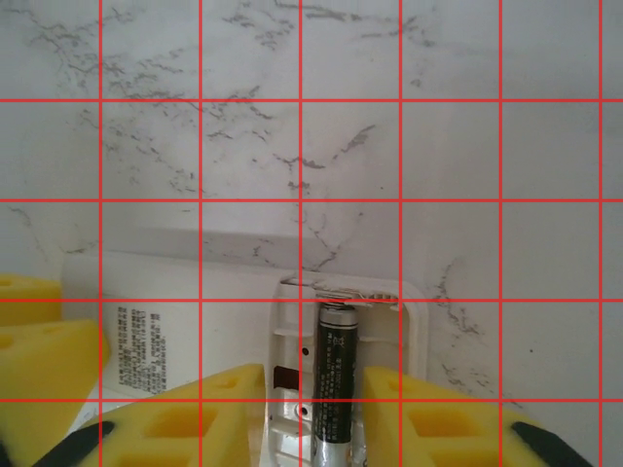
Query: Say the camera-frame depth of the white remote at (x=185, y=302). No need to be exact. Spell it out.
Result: Eleven centimetres.
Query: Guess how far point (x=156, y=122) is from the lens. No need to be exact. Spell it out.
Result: Fourteen centimetres.
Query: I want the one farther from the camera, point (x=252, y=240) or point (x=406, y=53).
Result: Point (x=252, y=240).
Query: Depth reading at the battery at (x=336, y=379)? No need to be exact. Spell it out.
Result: Nine centimetres.
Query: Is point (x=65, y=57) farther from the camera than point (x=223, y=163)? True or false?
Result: True.
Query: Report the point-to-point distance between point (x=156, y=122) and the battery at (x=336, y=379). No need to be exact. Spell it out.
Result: Eleven centimetres.
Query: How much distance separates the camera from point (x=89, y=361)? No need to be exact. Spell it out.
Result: Twelve centimetres.
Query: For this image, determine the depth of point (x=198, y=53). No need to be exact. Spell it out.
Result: Thirteen centimetres.
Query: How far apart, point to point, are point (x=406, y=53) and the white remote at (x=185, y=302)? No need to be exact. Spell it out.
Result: Nine centimetres.
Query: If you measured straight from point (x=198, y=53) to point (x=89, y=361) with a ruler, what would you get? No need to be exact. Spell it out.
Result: Ten centimetres.
